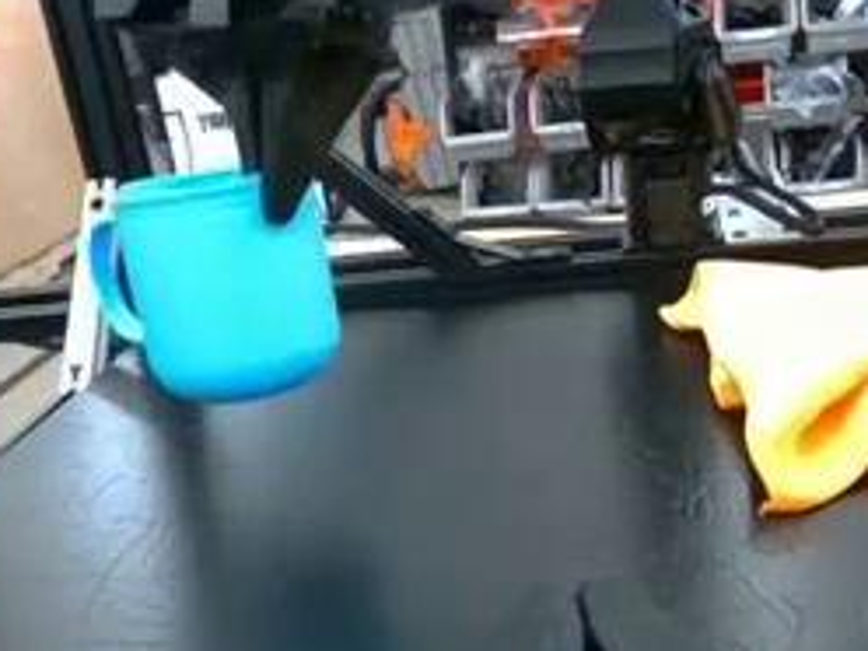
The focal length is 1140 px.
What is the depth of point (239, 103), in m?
0.45
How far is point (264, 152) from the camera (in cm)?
44.3
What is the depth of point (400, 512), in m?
0.50
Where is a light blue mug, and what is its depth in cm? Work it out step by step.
Pixel: (225, 302)
Edge pixels: (197, 175), (229, 401)
Span in the image = sqrt((229 - 197)**2 + (401 - 175)**2) = 228 px
Real span ~ 9.2 cm
Distance from the camera = focal length * real span / span in the image = 1140 * 9.2 / 228 = 46.0 cm
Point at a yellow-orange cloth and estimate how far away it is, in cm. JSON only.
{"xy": [799, 327], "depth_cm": 55.4}
